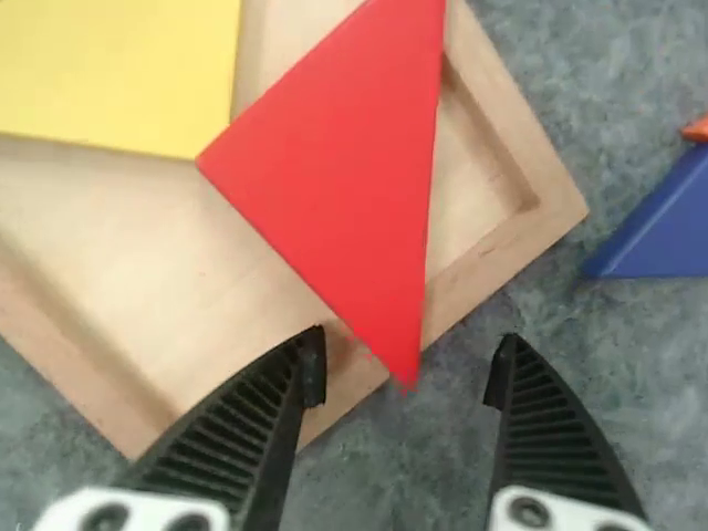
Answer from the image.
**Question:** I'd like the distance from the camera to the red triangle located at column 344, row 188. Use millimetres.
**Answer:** about 104 mm

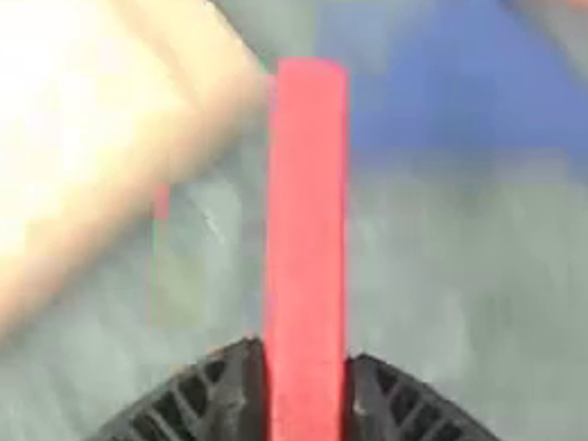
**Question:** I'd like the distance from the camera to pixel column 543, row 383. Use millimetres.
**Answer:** about 206 mm

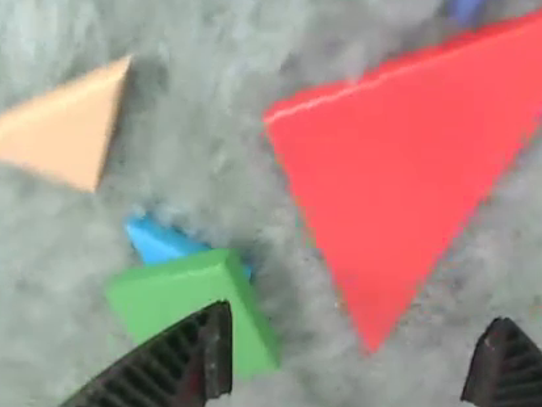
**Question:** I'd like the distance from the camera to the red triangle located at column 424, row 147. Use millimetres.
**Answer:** about 124 mm

